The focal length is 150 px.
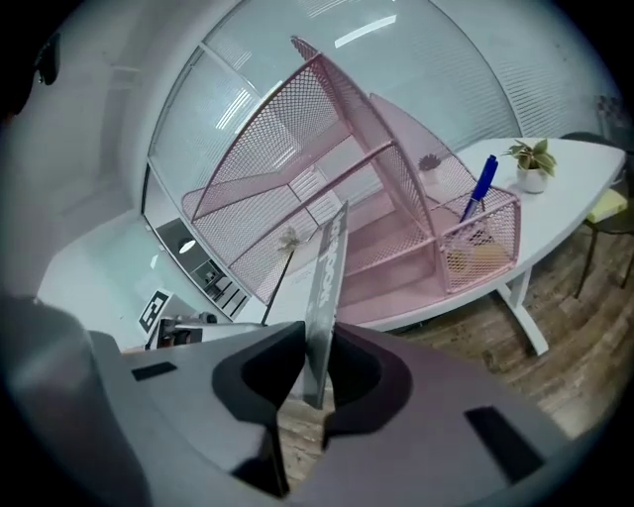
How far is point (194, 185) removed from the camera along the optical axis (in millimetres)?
837

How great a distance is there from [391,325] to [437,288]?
69 mm

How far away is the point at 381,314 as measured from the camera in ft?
0.559

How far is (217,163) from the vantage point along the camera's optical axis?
0.728 meters

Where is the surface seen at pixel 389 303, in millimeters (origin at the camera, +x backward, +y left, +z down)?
(-175, -93, 69)

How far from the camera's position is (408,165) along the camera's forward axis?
0.084 metres

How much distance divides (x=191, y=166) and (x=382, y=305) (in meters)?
1.299

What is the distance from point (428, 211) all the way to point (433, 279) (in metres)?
0.104

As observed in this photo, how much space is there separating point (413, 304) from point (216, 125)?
3.750 feet

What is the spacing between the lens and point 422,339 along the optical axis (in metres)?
0.694

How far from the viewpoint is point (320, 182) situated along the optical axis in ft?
2.220

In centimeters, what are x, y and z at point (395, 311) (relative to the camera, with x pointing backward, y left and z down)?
(-16.1, -9.4, 7.4)

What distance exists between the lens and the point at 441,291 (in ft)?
0.444

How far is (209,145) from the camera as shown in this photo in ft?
2.218

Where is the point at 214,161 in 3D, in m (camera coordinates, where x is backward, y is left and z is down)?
(-0.725, 0.629, -0.539)

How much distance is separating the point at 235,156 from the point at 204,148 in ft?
3.292

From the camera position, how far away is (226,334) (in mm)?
113

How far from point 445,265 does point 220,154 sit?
107.1 cm

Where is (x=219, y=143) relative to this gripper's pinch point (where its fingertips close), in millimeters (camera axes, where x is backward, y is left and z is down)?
(-555, 562, -674)
